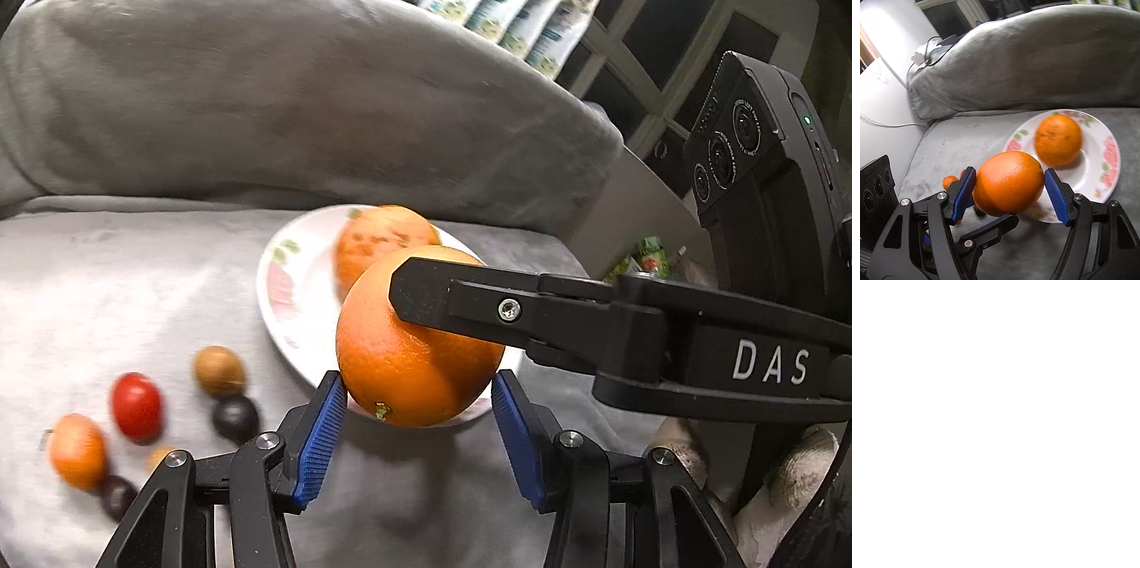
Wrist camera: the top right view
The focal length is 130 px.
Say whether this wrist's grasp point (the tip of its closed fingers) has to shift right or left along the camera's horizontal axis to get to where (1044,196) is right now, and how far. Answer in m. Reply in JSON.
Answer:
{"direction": "right", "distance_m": 0.051}

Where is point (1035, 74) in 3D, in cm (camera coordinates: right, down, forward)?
(6.1, -11.3, 20.5)

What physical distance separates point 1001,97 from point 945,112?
24.3 centimetres

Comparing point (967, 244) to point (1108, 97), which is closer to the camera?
point (967, 244)

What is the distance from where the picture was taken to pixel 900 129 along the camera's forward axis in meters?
0.405

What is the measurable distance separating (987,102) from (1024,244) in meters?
0.304

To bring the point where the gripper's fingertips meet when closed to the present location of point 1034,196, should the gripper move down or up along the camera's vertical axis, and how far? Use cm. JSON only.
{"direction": "down", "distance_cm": 1.8}

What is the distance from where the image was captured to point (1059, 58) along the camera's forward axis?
0.164 metres

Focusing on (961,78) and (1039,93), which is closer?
(1039,93)

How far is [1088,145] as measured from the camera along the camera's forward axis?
17.2cm

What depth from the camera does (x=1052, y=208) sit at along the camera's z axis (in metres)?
0.146

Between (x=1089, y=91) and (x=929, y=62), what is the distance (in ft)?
1.304

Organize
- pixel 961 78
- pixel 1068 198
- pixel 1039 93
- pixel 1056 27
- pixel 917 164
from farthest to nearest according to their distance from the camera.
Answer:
1. pixel 917 164
2. pixel 961 78
3. pixel 1039 93
4. pixel 1056 27
5. pixel 1068 198

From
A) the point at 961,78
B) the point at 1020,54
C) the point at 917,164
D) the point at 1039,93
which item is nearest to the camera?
the point at 1020,54

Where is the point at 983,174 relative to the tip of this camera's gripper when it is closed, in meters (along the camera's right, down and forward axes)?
(-0.025, -0.001, -0.012)

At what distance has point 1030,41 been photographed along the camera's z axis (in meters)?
0.157

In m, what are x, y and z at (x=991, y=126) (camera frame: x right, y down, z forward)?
(-0.020, -0.033, 0.317)

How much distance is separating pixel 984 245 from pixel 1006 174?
6.5cm

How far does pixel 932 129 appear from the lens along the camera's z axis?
466 mm

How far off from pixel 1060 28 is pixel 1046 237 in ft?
0.969

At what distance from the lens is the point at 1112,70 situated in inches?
5.37

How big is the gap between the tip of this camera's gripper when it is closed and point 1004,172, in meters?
0.023

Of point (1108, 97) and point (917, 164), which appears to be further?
point (917, 164)

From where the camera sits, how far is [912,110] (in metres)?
0.444

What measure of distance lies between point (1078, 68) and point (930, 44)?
390 mm

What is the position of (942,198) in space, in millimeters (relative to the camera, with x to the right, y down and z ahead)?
(-37, 38, 75)

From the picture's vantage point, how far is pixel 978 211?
0.210m
